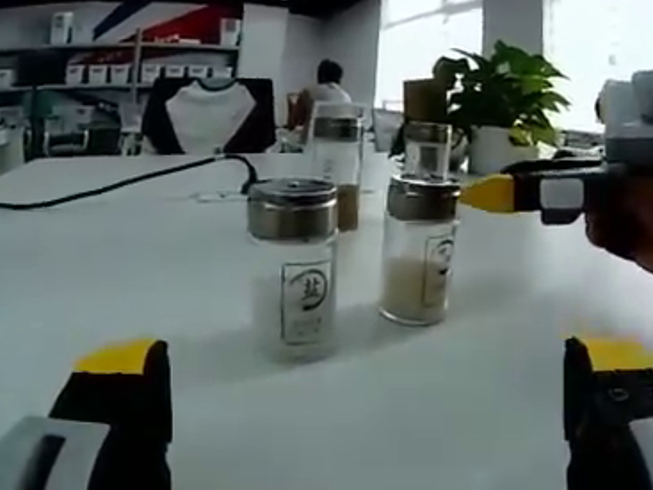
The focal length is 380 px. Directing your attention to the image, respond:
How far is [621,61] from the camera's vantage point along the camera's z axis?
1.567m

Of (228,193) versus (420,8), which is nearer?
(228,193)

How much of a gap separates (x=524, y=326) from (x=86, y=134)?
15.426ft

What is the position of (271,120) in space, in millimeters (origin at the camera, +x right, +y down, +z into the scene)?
(-185, -398, 1159)

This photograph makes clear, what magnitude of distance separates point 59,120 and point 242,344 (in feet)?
16.751

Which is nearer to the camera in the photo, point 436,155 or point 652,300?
point 652,300

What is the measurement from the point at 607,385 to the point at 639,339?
6.92 inches

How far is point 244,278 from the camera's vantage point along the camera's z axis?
284 mm

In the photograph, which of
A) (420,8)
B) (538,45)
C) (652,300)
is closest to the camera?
(652,300)

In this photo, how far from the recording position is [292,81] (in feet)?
16.375

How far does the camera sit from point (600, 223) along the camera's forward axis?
0.727ft

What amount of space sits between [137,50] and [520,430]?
5137mm

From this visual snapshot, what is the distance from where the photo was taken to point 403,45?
355.9cm

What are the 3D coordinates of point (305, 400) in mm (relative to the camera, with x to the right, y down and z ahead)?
(-11, 71, 162)

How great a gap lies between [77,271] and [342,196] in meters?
0.274

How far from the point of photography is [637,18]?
136.0 cm

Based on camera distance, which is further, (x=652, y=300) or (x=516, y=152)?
(x=516, y=152)

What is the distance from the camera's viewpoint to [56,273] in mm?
245

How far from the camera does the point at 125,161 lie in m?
0.865

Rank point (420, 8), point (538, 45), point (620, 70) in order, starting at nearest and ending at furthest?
point (620, 70), point (538, 45), point (420, 8)

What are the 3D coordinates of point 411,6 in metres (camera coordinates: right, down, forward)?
(0.875, -2.529, 3.331)

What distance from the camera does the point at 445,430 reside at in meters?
0.140

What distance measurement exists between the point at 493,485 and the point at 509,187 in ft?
0.622
